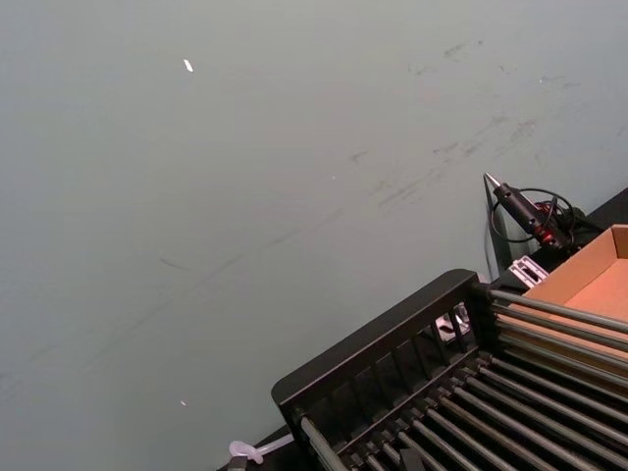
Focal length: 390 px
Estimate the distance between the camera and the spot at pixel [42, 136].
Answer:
32.5 cm.
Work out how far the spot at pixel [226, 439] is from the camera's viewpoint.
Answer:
43.9 cm.
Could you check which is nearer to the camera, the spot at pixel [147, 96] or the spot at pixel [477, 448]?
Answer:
The spot at pixel [477, 448].
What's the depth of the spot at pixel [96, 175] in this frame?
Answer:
34.3 cm.
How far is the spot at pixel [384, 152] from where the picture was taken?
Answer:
44.7 cm.
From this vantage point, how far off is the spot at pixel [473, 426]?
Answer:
31.4 cm.
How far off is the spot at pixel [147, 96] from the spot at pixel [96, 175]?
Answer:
8.3 cm.
